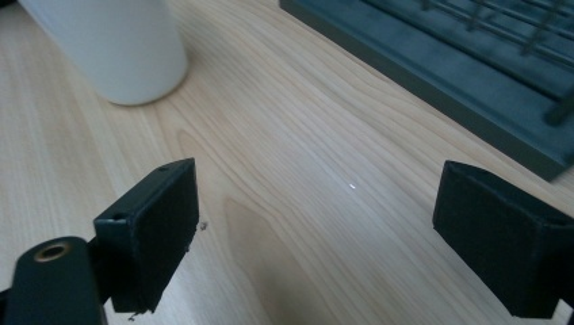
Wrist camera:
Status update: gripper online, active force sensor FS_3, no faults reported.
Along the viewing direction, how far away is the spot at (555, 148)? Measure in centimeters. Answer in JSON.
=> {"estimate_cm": 14.3}
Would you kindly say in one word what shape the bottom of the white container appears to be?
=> Round
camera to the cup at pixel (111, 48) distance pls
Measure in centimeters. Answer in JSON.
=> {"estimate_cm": 16.0}
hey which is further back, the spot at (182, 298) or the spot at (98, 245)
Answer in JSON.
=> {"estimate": "spot at (182, 298)"}
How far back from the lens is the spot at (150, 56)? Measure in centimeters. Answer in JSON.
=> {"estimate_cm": 17.5}
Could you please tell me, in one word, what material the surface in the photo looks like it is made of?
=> Wood
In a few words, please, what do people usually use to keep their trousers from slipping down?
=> A belt
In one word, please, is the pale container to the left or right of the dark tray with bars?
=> Left
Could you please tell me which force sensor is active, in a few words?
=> Force sensor FS_3
